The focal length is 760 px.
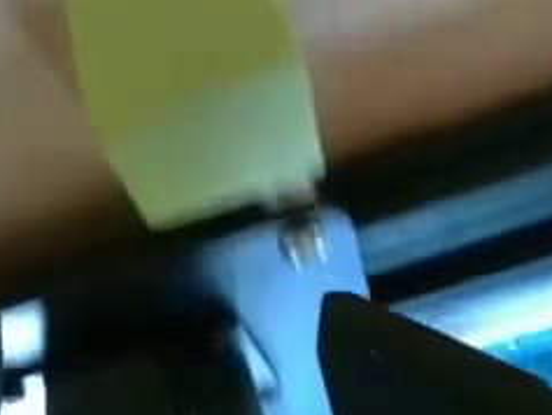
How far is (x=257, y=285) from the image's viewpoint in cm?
17.6

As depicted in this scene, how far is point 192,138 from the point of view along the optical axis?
0.349ft

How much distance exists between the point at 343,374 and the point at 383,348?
0.038 feet

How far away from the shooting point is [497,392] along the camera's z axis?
8.2cm

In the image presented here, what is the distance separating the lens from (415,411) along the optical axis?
0.087 meters

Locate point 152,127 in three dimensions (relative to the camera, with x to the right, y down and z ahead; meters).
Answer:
(-0.017, -0.011, 0.102)

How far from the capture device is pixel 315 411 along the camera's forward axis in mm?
257

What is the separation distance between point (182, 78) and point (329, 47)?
49 millimetres

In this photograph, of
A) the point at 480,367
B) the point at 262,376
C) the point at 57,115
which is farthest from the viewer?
the point at 262,376

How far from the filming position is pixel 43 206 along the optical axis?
6.34 inches

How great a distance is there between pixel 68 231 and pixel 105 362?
0.103 ft

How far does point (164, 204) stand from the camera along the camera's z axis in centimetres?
11.4

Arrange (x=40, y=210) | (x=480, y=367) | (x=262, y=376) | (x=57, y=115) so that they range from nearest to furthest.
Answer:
(x=480, y=367) → (x=57, y=115) → (x=40, y=210) → (x=262, y=376)

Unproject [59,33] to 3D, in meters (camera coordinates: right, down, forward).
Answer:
(-0.035, -0.029, 0.120)

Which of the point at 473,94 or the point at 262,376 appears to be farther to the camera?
the point at 262,376

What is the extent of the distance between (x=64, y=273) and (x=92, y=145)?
0.105 feet

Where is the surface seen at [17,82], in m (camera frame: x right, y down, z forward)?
(-0.045, -0.022, 0.126)

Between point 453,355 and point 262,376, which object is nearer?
point 453,355

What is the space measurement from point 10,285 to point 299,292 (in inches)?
2.64

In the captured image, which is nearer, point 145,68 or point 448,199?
point 145,68

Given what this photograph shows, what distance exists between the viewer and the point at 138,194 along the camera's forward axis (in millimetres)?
111

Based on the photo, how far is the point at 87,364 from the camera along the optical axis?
0.166 m

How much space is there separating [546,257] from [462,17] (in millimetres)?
83
